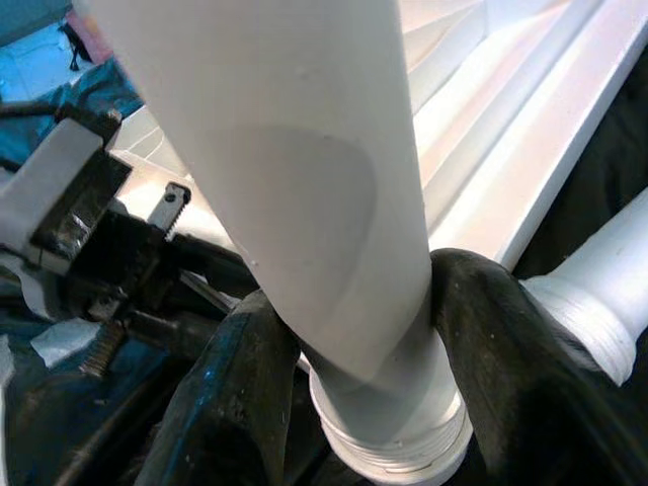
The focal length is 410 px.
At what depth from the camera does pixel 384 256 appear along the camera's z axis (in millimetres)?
68

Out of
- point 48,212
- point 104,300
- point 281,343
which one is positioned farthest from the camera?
point 104,300

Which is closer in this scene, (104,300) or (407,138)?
(407,138)

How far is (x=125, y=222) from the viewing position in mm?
174

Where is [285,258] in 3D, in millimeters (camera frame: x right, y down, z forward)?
(-6, 3, 63)

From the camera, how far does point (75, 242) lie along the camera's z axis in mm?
124

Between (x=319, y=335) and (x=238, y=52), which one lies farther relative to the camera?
(x=319, y=335)

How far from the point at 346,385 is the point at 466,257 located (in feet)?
0.12

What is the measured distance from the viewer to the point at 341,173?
0.197 feet

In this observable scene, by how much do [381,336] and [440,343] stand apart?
0.02 m

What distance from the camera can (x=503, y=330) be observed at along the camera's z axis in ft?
0.21

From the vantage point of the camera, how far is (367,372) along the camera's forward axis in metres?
0.08

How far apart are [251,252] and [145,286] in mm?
133

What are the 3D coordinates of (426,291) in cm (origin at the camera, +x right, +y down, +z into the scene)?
(2.0, 1.0, 8.1)

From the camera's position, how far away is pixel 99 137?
13.1 cm

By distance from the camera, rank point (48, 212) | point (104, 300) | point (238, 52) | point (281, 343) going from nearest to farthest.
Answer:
point (238, 52)
point (281, 343)
point (48, 212)
point (104, 300)

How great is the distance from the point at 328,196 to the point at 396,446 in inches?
2.85

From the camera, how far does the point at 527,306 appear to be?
0.07m

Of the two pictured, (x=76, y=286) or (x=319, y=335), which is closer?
(x=319, y=335)

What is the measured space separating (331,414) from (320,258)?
0.177 feet

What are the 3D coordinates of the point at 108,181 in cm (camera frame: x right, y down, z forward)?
(-7.1, -1.9, 13.6)

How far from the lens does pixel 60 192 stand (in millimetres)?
121

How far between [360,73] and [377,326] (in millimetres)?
43
